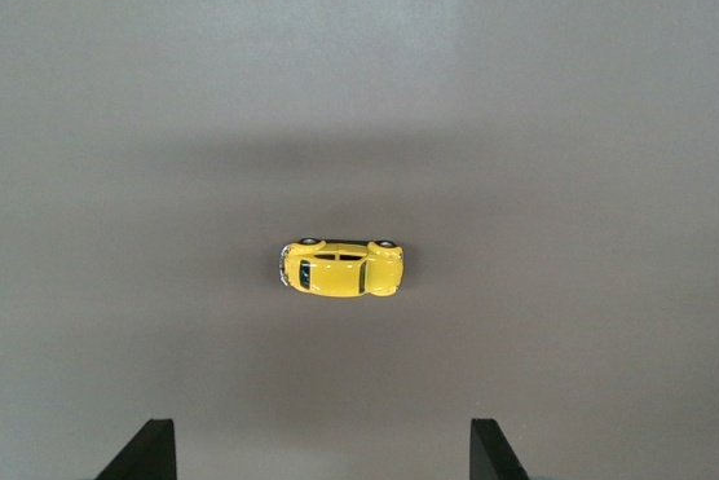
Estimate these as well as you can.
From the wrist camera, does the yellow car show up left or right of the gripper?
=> Left.
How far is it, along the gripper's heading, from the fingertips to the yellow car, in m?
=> 0.259 meters.
